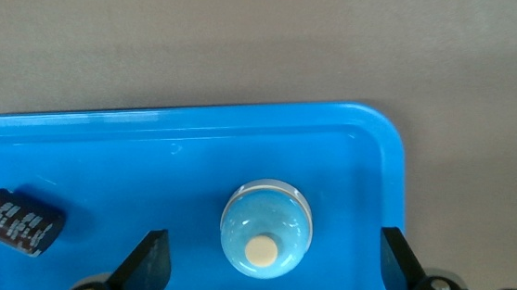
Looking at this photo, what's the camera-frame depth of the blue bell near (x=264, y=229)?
About 22.3 centimeters.

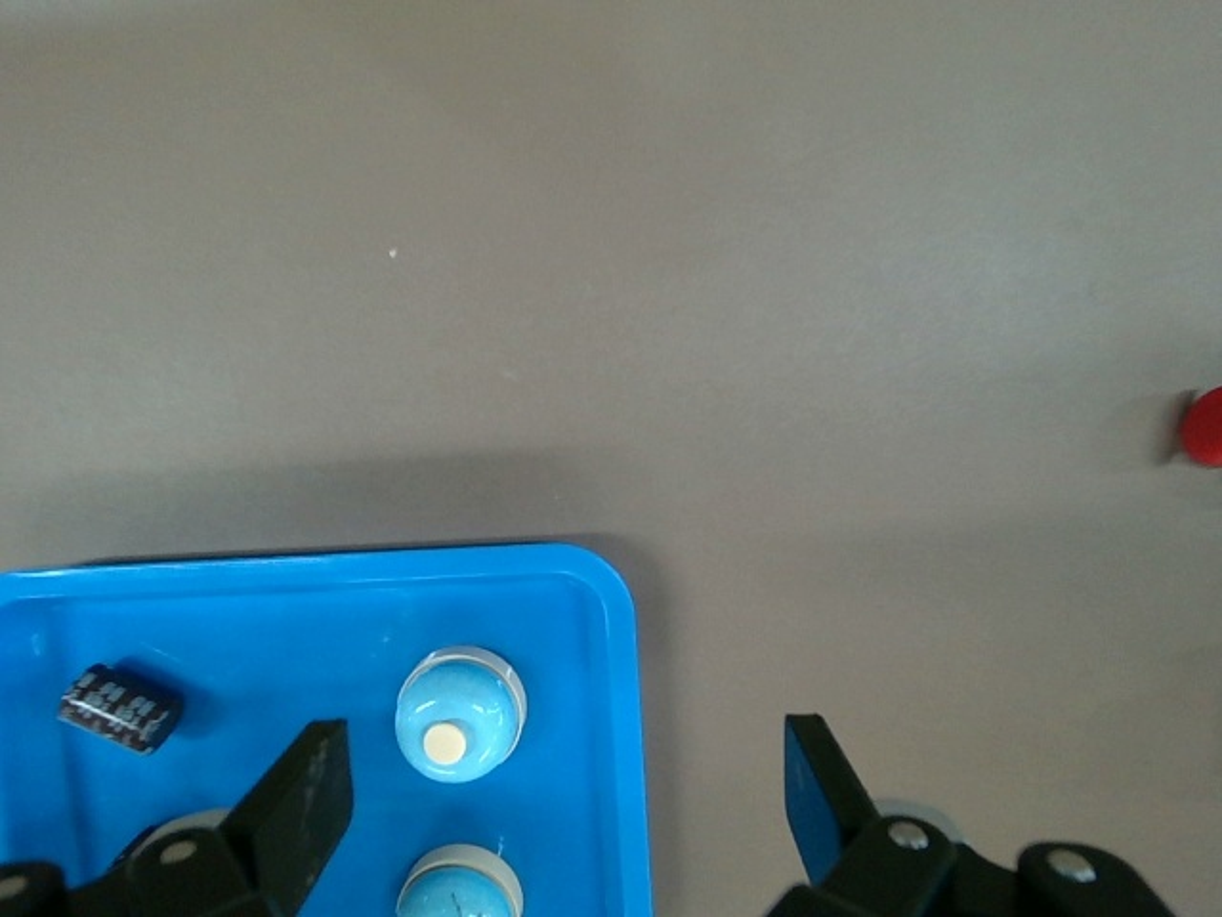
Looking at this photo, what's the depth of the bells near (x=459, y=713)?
About 34.5 centimeters.

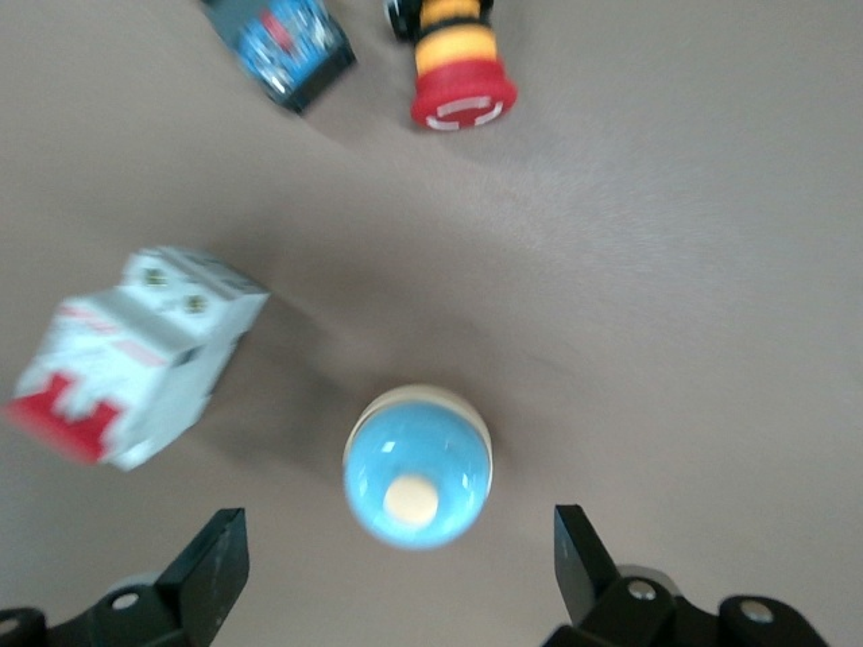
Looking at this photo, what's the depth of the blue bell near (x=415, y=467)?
About 19.3 centimeters.

